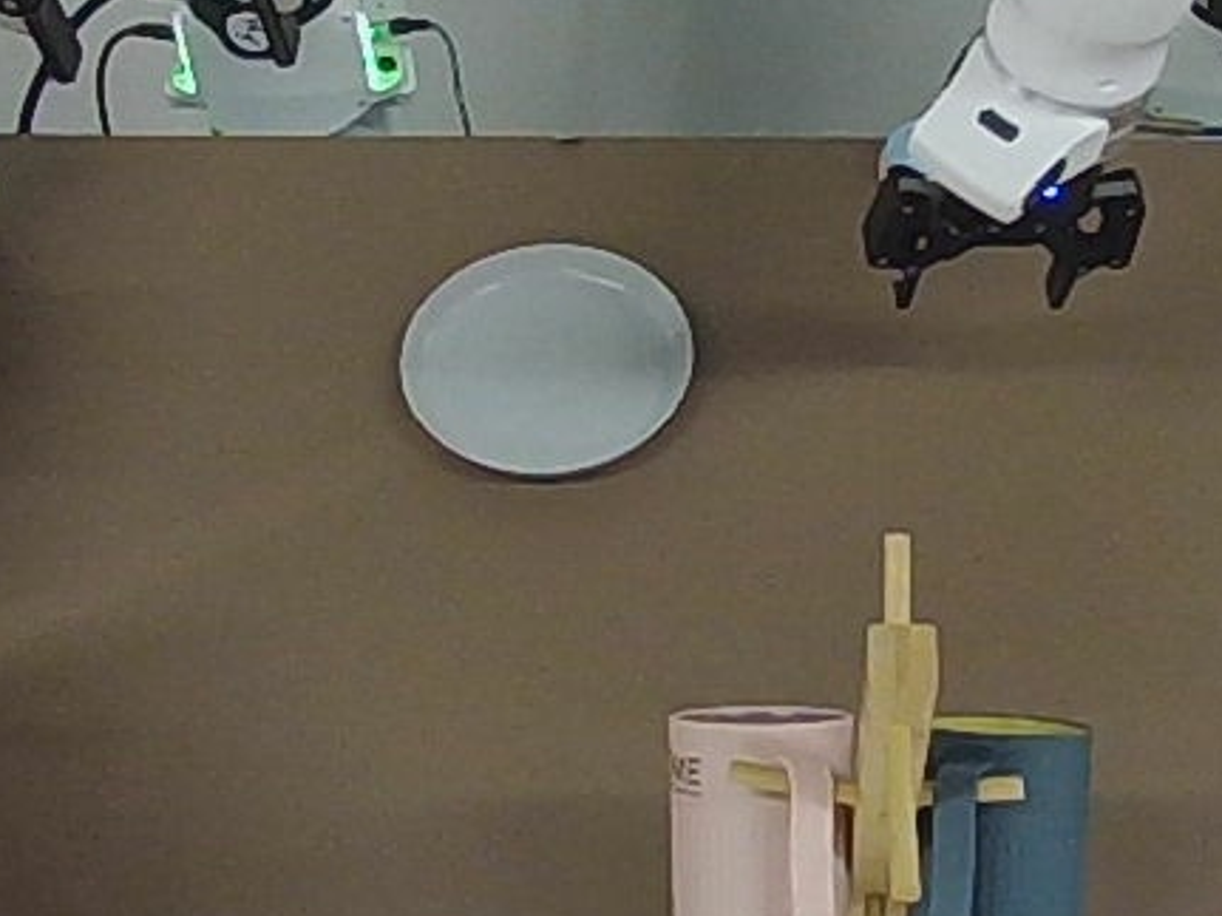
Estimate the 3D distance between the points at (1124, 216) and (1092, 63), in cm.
16.5
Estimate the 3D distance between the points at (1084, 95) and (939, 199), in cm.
13.8
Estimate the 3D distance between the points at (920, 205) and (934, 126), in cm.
10.8
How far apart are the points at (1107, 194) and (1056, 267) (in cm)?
7.4
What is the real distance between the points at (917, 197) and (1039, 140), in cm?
11.7
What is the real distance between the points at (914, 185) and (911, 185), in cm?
0.2
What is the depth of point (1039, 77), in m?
0.829
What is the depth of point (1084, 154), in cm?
86.3
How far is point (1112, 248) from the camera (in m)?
0.992
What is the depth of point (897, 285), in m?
1.012
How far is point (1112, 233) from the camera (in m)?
0.981
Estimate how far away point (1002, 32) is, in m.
0.836
